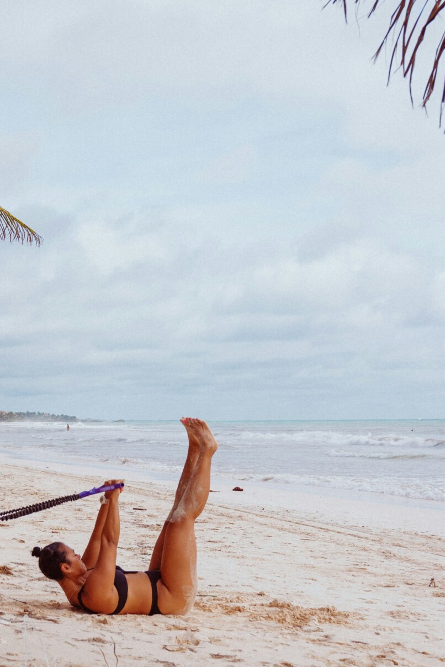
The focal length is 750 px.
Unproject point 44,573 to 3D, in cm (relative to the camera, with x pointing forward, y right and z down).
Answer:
(451, -112, 151)

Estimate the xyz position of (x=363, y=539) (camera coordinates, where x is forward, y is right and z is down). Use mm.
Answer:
(9751, 1833, 2723)

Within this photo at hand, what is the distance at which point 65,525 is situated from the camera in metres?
8.77

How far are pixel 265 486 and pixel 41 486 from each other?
5.20 m

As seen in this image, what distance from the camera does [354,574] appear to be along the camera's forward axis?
7.17m

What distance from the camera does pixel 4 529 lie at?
8.13m

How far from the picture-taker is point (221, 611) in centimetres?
499

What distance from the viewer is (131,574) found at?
469 cm

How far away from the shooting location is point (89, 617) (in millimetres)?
4455

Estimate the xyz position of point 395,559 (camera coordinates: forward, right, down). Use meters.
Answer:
(8.28, 1.91, 2.53)

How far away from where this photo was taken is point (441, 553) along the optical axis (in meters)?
8.95

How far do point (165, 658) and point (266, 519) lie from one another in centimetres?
756

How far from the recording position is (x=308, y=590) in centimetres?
615

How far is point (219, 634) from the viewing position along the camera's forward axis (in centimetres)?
435

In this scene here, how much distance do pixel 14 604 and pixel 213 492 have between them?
10.1 meters

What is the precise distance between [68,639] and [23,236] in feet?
14.5

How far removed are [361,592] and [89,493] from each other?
10.3 feet
